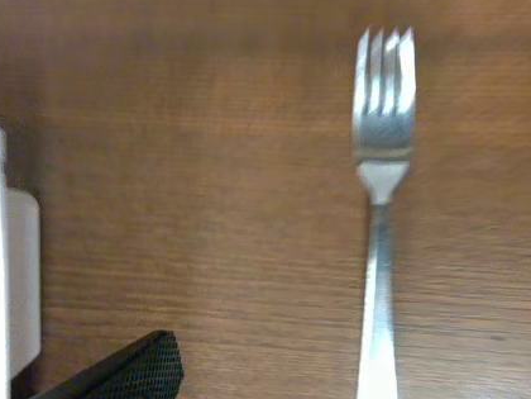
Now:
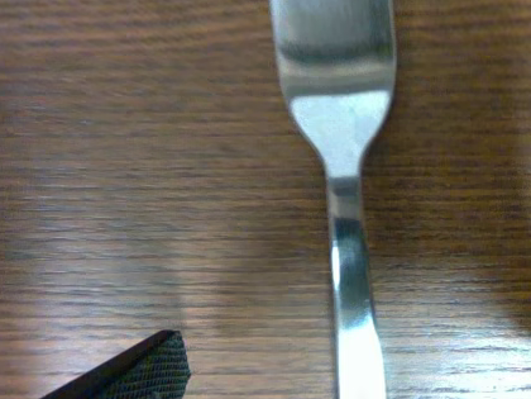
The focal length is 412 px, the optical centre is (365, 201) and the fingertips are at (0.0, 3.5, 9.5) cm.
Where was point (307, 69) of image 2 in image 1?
[367, 151]
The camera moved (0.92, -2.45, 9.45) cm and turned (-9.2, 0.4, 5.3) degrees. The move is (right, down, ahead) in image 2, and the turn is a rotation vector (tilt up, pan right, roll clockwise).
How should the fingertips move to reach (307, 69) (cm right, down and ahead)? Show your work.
Match in image 1: (367, 151)
Lens distortion: small
With the camera's turn undone = (367, 151) rotated by (9.2, -0.4, -5.3) degrees = (356, 82)
Shift in x = 356 − 307 = 49 px
Pixels from centre = 356 − 365 = -9 px
Depth = (focal length × move right − pixels from centre × move ahead) / shift = (412 × 0.92 − (-9) × 9.45) / 49 = (379.04 − (-85.05)) / 49 = 464.09 / 49 = 9.5 cm
Right of the camera = (x − centre x) × depth / focal length = (307 − 365) × 9.5 / 412 = -1.3 cm
Down from the camera = (y − centre y) × depth / focal length = (69 − 201) × 9.5 / 412 = -3.0 cm
From the fingertips = (right, down, depth) − fingertips = (-1.3, -3.0, 9.5) − (0.0, 3.5, 9.5) = (-1.3, -6.5, 0.0) cm
If I closed now, would that point be between the fingertips? no
